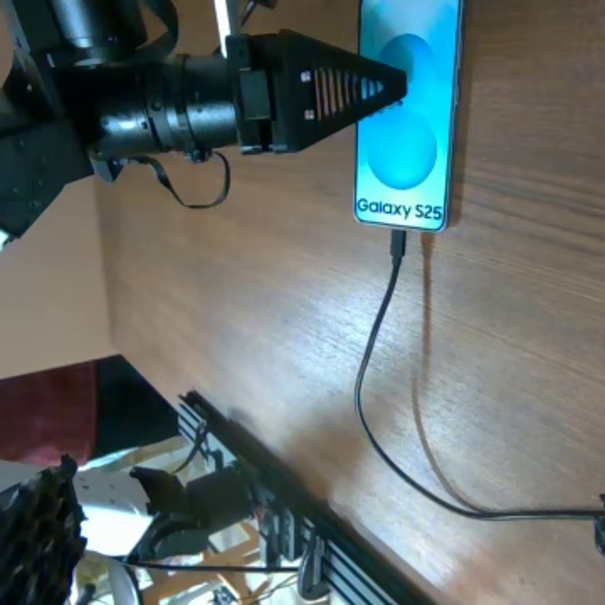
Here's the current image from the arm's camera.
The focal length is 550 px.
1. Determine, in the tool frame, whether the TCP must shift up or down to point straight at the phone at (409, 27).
Up.
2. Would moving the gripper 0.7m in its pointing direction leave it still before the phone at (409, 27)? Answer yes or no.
No.
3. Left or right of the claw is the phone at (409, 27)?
Right.
